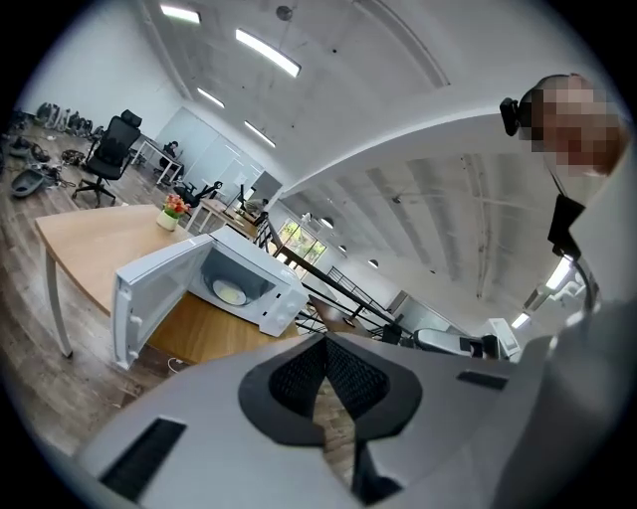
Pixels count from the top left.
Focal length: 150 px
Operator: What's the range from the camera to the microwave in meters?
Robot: About 0.57 m
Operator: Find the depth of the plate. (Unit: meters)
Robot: About 0.57 m
